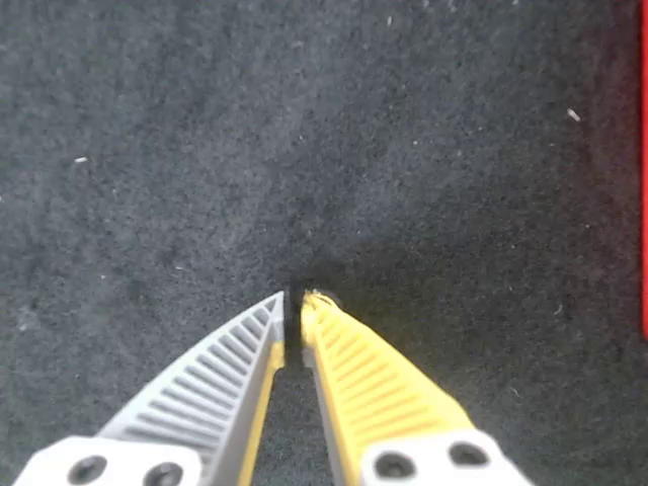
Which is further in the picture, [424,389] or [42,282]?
[42,282]

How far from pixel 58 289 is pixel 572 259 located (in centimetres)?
13.9

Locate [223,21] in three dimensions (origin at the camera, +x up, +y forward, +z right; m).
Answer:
(0.049, 0.105, -0.020)

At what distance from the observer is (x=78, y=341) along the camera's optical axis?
5.16 inches

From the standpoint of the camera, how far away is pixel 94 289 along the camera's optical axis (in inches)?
4.97

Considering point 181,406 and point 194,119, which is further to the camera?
point 194,119

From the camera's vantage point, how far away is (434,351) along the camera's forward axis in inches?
5.24

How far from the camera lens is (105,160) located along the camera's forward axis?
115 mm

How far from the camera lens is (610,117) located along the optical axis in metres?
0.112

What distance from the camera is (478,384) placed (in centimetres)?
13.7

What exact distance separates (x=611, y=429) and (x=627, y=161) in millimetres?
84

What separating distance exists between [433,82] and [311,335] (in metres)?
0.067

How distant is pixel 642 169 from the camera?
0.116 metres

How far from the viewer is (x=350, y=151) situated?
0.114 metres

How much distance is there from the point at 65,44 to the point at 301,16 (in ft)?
0.179

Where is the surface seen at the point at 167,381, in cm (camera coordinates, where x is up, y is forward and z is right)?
(-2.8, 9.1, -2.9)

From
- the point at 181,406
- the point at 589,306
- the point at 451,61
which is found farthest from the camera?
the point at 589,306

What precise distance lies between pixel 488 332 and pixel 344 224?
0.053m

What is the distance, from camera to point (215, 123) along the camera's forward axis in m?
0.112

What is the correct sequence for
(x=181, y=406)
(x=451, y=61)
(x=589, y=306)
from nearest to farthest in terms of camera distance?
(x=181, y=406) → (x=451, y=61) → (x=589, y=306)

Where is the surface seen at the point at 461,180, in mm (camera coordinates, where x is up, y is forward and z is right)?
(14, 117, 38)

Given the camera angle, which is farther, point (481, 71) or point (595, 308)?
point (595, 308)

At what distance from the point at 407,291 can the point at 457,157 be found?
3.8cm
